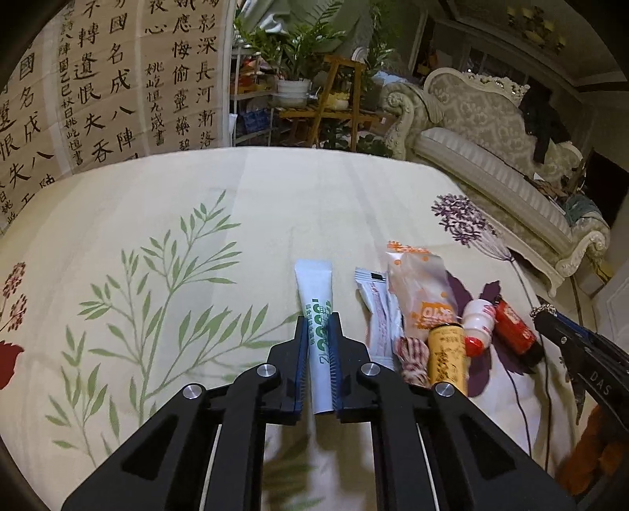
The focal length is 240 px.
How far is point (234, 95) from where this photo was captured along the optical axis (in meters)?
0.89

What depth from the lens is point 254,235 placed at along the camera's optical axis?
186mm

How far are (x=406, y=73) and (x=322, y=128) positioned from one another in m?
3.23

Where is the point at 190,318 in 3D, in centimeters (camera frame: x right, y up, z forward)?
(-7.8, -3.3, 13.2)

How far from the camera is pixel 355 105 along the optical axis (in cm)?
96.8

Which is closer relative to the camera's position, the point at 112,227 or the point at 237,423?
the point at 237,423

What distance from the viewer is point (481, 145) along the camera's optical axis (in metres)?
1.42

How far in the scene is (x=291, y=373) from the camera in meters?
0.08

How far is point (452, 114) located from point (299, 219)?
6.686 feet

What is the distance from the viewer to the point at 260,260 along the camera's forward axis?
171 millimetres

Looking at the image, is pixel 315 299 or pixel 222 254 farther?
pixel 222 254

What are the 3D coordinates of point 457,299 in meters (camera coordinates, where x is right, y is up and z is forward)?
(0.115, -0.029, 0.174)

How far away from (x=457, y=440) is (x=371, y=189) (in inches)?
10.10

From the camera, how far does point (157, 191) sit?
0.21 m

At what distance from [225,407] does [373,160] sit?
0.34 meters

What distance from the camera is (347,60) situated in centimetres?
77.2

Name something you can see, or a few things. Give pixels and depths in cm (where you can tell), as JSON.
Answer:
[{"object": "orange-and-white wrapper", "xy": [423, 286], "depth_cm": 15.3}, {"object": "red cap", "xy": [473, 346], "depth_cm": 12.8}, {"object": "pink-white sachet", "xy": [377, 314], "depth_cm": 14.0}, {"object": "checked cloth scrap", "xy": [411, 360], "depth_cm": 12.1}, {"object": "calligraphy screen", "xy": [117, 79]}, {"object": "red bottle", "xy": [515, 328], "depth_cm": 13.6}]

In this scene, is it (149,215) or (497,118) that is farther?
(497,118)
